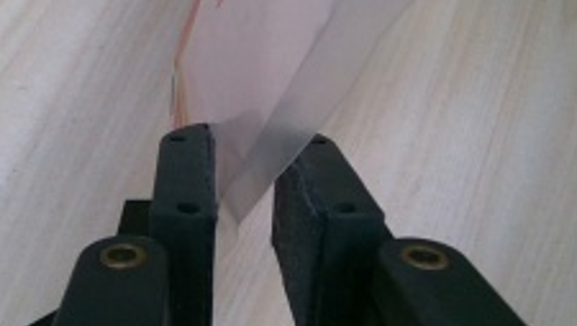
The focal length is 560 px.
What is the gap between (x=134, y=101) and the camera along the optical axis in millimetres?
194

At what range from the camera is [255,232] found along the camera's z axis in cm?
18.6

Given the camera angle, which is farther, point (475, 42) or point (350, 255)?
point (475, 42)

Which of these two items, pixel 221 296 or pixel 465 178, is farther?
pixel 465 178

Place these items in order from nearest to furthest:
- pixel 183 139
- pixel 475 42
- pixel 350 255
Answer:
1. pixel 350 255
2. pixel 183 139
3. pixel 475 42

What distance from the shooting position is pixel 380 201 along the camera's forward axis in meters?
0.199

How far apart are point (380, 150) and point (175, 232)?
135 millimetres

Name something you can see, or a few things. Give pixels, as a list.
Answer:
- pouch (306, 60)

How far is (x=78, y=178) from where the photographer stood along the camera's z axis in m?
0.180

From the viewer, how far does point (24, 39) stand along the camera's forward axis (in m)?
0.194

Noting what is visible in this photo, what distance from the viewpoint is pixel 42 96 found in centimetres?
18.8

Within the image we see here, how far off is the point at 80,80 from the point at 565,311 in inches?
7.22

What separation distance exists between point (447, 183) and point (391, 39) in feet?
0.195

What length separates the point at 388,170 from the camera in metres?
0.203

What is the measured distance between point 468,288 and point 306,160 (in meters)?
0.036

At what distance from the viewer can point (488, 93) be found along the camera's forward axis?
22.2 centimetres

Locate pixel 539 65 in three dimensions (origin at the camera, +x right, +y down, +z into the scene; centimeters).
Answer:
(9.6, -3.8, 23.1)

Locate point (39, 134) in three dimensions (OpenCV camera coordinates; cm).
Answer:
(-8.6, -1.0, 18.3)
